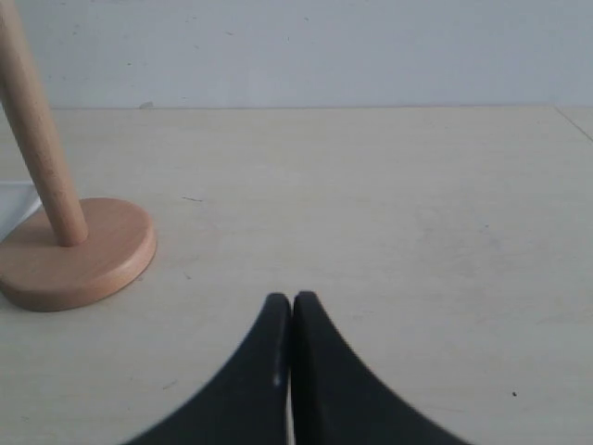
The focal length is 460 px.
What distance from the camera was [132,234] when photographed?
401mm

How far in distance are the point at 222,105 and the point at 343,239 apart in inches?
13.69

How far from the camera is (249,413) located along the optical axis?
66 millimetres

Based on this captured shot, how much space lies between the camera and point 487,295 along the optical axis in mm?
365

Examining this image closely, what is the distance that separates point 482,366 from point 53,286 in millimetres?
317

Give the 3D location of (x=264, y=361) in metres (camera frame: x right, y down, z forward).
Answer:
(-0.006, 0.029, 0.083)

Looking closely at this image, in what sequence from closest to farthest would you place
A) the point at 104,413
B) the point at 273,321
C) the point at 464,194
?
the point at 273,321, the point at 104,413, the point at 464,194

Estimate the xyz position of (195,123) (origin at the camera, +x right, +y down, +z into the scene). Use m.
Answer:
(-0.141, -0.111, 0.644)

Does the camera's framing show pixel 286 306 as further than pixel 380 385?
Yes

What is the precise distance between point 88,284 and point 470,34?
1.816 feet

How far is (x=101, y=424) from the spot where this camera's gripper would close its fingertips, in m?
0.225

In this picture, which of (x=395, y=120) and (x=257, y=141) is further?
(x=395, y=120)

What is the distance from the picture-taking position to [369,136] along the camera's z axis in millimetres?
604

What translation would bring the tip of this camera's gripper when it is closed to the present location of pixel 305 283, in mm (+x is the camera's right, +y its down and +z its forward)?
(9, 35, 258)

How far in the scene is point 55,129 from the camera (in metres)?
0.343

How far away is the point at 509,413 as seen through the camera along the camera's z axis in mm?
284

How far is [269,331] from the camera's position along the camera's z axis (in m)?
0.094

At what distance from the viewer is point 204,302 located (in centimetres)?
36.2

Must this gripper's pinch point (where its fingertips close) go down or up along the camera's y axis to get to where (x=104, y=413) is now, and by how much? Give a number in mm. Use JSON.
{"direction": "down", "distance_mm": 99}

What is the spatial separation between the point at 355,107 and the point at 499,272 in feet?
1.200

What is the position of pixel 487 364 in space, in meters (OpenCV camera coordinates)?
(0.131, 0.110, 0.313)

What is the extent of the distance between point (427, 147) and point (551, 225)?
18.1 centimetres

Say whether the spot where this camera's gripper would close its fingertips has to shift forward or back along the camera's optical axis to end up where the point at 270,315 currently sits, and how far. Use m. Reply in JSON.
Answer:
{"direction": "back", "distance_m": 0.019}

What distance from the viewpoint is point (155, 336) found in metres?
0.335

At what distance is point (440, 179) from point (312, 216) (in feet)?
0.525

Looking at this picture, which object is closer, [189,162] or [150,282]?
[150,282]

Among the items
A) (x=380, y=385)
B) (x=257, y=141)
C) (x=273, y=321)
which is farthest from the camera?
(x=257, y=141)
